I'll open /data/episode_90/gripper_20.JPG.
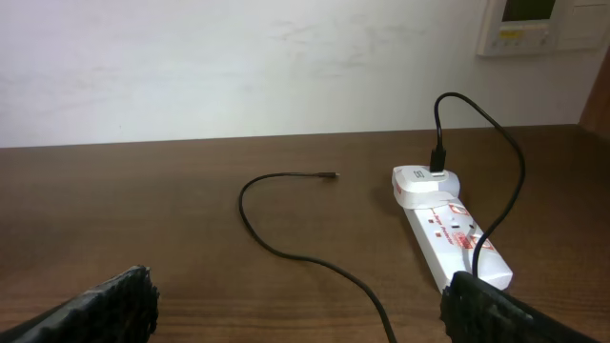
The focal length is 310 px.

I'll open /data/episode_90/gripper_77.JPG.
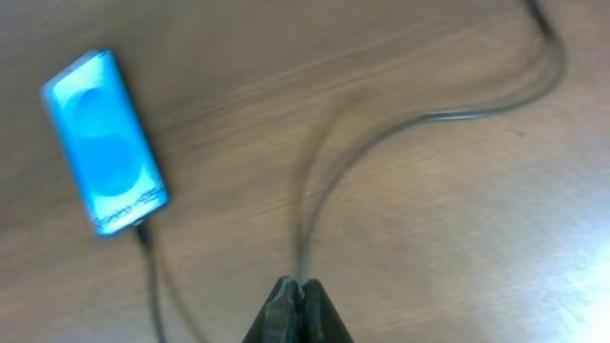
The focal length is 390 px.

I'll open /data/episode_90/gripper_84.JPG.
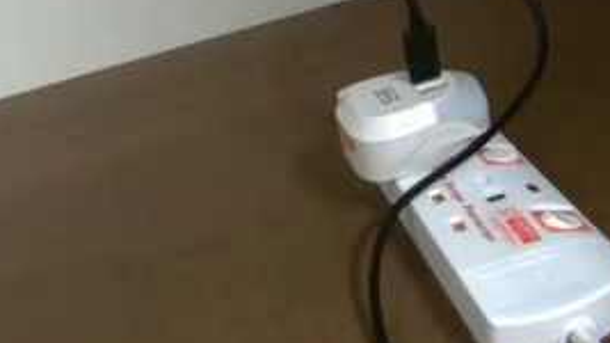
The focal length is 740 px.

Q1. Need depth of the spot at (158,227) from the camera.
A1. 41.6 cm.

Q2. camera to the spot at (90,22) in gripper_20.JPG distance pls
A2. 52.2 cm.

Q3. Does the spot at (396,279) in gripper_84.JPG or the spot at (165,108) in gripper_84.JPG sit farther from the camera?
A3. The spot at (165,108) in gripper_84.JPG.

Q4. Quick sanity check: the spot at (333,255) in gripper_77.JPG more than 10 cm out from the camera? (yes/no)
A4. Yes.

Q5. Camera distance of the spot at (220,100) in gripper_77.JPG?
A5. 32.5 cm.

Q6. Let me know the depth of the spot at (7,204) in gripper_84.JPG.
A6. 45.9 cm.

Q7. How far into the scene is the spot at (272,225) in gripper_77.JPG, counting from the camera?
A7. 30.7 cm.

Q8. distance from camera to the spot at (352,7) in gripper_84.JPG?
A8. 62.0 cm.

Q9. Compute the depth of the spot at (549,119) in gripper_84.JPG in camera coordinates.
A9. 44.5 cm.

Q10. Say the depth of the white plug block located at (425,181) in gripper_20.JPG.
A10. 35.0 cm.

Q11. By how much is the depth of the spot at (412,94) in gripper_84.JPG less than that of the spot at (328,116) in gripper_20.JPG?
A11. 23.4 cm.

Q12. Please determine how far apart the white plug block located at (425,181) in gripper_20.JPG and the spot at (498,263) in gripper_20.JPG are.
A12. 10.7 cm.

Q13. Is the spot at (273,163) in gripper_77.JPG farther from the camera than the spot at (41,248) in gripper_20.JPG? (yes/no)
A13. No.

